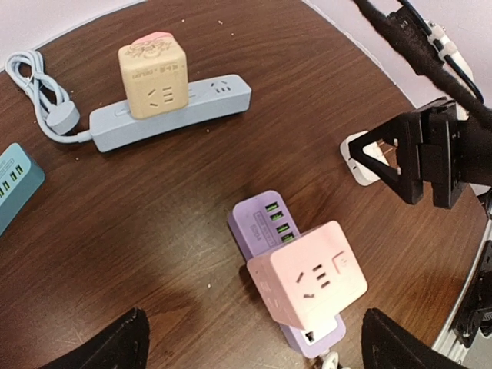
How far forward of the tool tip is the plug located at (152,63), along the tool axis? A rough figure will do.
~6 inches
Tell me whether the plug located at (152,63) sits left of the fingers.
yes
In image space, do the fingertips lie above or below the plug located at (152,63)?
below
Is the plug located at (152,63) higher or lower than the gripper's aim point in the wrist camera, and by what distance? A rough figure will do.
up 4 inches
